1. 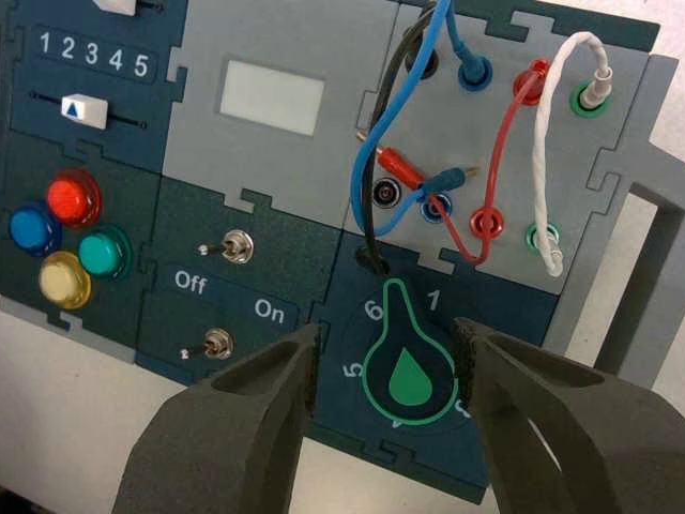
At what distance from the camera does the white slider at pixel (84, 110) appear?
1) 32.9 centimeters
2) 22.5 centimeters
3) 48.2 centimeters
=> 2
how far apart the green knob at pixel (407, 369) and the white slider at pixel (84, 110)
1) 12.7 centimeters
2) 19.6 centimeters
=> 2
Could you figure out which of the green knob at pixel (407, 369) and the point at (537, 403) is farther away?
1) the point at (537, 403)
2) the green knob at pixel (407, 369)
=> 2
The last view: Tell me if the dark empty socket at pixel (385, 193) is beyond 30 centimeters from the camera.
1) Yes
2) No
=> 2
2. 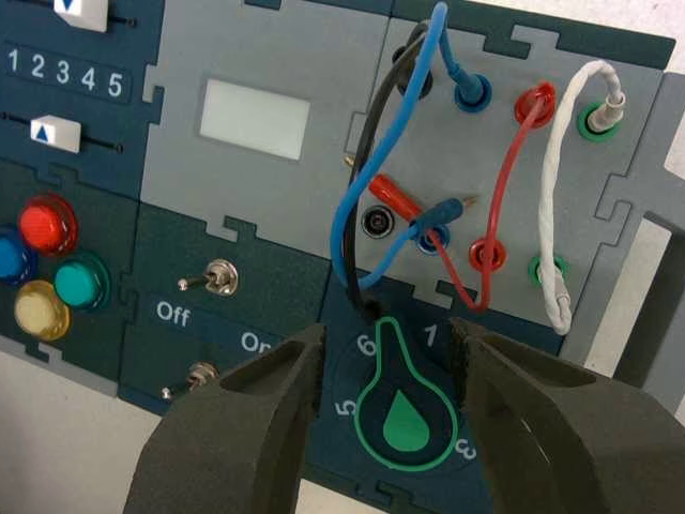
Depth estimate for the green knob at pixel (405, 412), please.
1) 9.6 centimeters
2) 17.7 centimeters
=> 2
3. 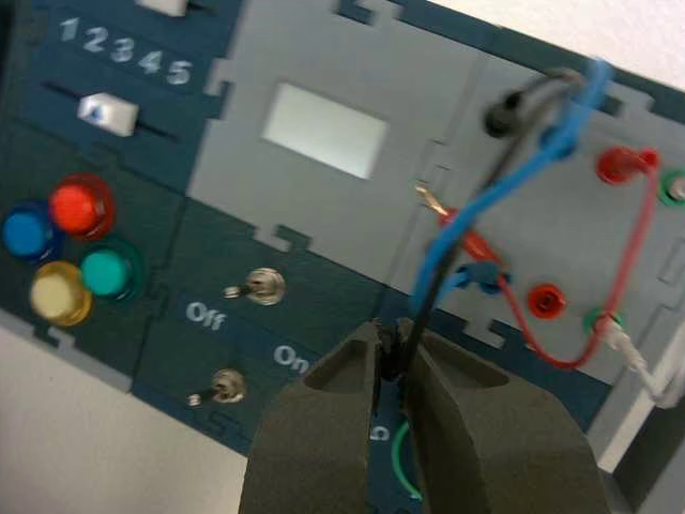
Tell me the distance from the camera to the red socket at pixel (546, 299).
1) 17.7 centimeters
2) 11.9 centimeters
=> 1
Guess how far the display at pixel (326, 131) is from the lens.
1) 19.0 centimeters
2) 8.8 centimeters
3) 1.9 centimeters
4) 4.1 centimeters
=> 1
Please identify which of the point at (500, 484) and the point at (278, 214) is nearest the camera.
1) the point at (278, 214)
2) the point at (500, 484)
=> 2
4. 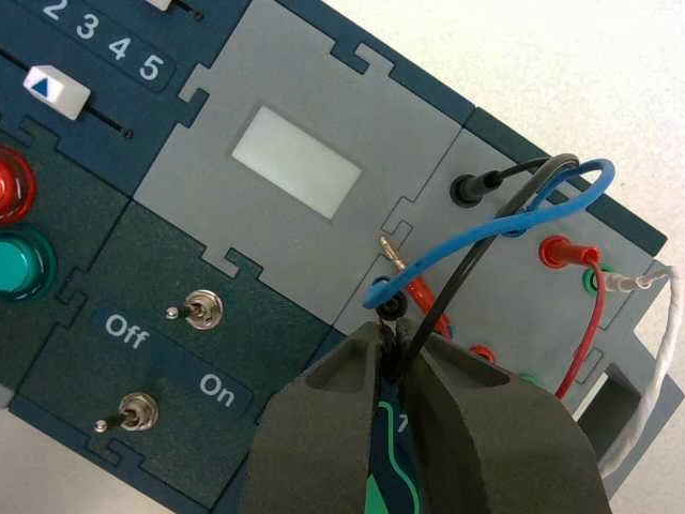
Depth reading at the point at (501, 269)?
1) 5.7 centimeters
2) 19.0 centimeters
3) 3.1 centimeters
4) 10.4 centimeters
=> 2
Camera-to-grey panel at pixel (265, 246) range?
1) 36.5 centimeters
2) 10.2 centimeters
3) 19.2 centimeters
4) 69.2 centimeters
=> 3
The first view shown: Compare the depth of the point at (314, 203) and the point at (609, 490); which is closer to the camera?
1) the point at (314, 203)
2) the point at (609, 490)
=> 2
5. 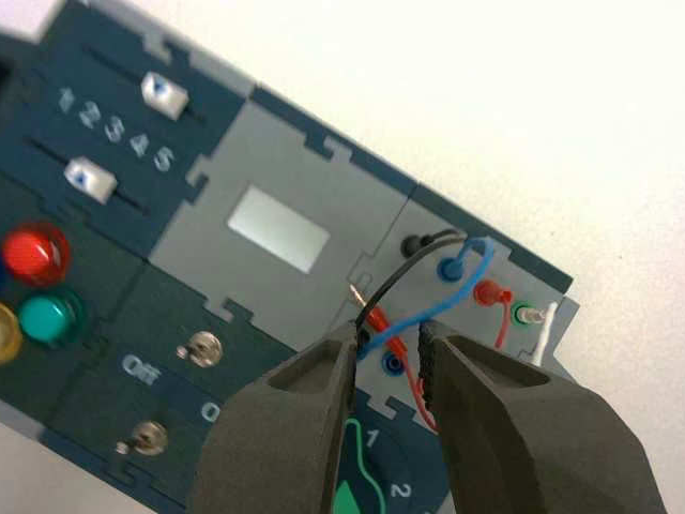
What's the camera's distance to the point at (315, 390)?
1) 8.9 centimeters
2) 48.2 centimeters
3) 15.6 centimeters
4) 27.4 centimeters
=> 1
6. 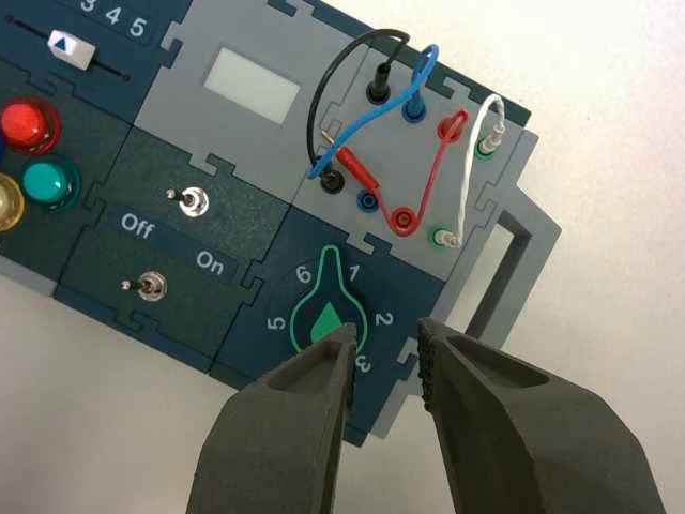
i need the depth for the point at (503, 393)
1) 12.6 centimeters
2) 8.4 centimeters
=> 2
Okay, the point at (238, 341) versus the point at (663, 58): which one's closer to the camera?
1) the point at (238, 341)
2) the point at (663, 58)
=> 1
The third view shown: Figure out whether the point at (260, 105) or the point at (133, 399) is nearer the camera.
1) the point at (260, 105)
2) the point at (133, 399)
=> 1
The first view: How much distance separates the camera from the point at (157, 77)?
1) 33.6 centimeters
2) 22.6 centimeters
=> 2
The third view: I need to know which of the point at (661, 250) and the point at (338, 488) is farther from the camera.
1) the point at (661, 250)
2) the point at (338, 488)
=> 1
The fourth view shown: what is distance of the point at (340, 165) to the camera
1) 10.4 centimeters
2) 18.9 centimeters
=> 2
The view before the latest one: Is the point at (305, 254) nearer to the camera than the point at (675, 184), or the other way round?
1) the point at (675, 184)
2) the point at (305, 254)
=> 2
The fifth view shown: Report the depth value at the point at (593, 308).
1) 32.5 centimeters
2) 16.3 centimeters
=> 1
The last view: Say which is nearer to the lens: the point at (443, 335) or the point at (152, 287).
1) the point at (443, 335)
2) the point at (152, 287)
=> 1
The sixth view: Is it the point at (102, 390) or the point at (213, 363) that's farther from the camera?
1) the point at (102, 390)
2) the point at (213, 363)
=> 1
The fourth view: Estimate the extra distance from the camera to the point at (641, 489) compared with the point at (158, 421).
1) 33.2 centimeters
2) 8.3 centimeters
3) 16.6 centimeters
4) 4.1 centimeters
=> 2
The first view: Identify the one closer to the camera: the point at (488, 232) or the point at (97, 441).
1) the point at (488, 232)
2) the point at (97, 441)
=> 1
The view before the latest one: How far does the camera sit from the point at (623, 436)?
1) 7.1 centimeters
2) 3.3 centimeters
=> 1
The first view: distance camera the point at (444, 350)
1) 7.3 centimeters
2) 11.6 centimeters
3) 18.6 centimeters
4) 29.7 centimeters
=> 3
